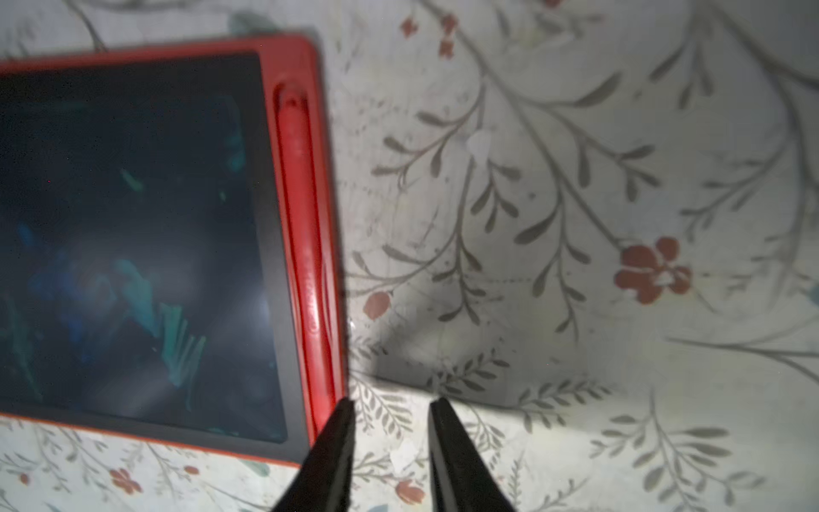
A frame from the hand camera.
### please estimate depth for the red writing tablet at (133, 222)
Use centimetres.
9.8cm

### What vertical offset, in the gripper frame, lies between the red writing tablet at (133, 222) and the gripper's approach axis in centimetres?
Up 5.2cm

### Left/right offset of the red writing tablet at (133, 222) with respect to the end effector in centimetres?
Left 9.1cm

